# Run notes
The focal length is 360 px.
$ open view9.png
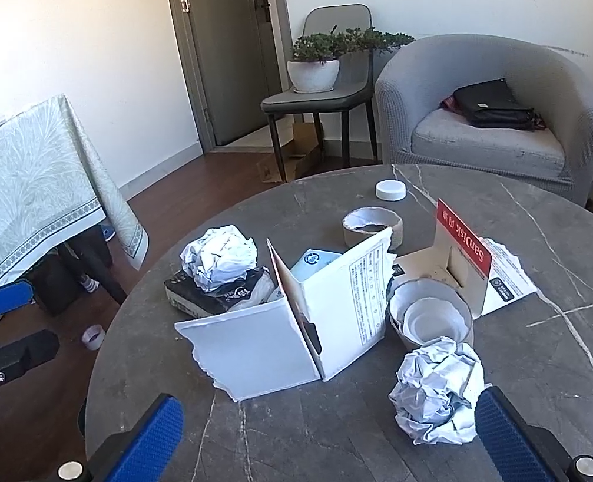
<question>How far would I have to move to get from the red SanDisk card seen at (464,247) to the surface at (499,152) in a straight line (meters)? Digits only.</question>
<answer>0.874</answer>
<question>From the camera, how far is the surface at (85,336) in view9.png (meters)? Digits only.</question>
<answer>1.007</answer>
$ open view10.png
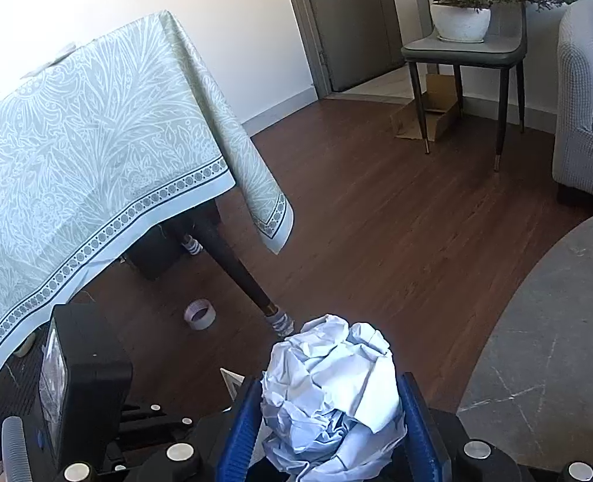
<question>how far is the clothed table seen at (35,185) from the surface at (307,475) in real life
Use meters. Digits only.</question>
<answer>0.455</answer>
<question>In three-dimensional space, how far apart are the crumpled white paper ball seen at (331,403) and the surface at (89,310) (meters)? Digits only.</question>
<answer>0.145</answer>
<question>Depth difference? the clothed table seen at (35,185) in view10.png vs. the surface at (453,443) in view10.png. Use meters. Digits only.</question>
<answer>0.294</answer>
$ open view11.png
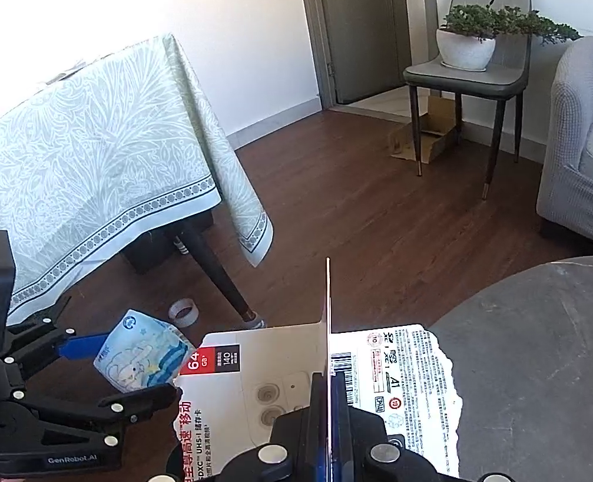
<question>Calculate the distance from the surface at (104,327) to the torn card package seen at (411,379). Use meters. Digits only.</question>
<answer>1.176</answer>
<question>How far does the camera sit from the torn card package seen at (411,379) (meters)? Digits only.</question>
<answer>0.121</answer>
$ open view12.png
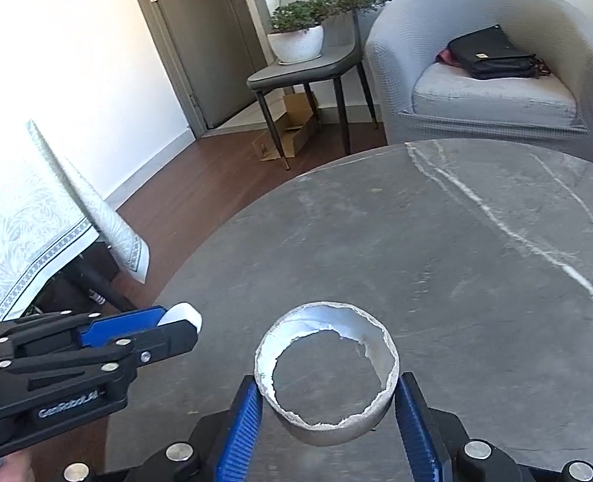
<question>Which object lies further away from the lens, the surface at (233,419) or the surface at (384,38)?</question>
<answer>surface at (384,38)</answer>
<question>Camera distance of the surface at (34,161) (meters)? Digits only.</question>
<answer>0.522</answer>
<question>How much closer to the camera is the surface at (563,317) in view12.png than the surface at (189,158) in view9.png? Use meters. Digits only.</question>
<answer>2.235</answer>
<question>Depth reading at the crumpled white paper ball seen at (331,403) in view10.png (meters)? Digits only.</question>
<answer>0.092</answer>
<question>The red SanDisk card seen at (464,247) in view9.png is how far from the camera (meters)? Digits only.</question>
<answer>0.218</answer>
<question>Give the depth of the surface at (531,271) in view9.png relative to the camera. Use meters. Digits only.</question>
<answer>0.236</answer>
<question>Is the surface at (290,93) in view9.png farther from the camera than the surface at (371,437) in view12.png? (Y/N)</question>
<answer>Y</answer>
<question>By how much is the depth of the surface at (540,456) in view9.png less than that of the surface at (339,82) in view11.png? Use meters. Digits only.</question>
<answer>2.172</answer>
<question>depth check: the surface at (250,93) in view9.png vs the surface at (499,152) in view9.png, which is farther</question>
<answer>surface at (250,93) in view9.png</answer>
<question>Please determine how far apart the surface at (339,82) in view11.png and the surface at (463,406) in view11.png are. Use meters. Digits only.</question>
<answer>2.366</answer>
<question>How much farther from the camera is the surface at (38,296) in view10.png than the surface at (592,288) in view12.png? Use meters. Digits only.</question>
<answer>0.223</answer>
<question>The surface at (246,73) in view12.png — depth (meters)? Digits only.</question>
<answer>2.572</answer>
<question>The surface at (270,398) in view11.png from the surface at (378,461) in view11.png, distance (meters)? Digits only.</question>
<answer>0.065</answer>
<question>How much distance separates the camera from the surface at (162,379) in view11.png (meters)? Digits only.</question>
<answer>0.211</answer>
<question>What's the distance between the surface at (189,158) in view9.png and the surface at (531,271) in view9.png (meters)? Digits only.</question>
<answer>2.427</answer>
